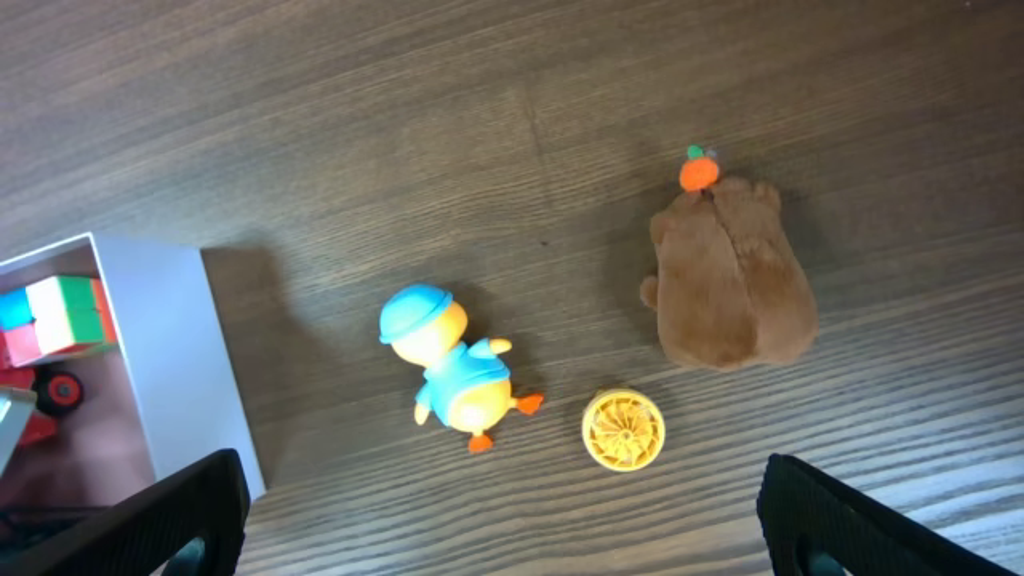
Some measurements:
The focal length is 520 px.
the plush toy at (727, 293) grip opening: 9.6 centimeters
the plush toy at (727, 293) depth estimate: 26.4 centimeters
